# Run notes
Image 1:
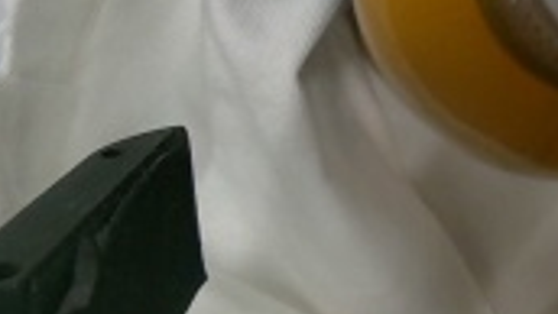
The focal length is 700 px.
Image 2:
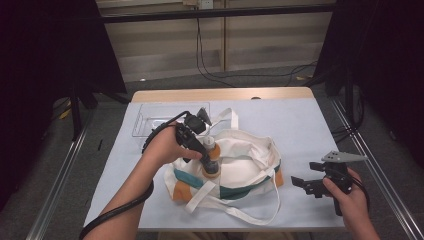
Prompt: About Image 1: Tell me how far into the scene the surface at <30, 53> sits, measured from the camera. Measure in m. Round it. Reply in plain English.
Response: The camera is 0.15 m from the surface at <30, 53>.

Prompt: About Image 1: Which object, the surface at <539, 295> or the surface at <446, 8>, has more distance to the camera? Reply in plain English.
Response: I think the surface at <539, 295>.

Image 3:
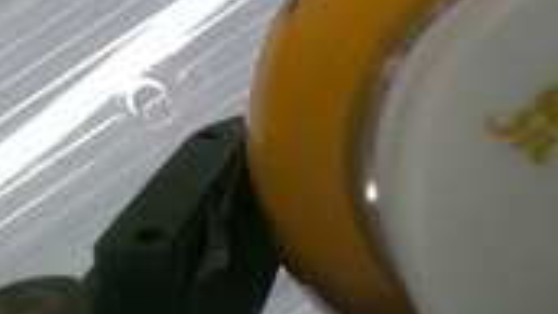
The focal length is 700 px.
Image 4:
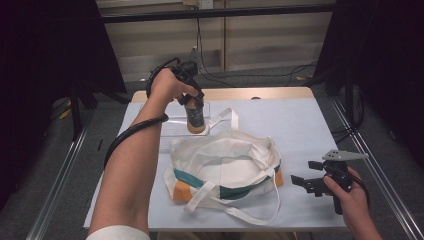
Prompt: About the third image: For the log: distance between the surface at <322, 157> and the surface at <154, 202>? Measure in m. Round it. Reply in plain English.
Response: Close to 0.02 m.

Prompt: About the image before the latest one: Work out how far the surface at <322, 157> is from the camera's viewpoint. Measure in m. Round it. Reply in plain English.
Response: I'd estimate 0.08 m.

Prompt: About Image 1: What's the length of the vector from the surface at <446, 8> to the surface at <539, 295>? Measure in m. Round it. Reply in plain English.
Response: It comes to 0.15 m.

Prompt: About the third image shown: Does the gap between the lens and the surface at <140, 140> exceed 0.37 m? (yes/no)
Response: No

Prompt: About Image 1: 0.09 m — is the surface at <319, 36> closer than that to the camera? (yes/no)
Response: No

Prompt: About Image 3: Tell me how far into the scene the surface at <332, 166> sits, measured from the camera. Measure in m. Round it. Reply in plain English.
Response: Its depth is about 0.08 m.

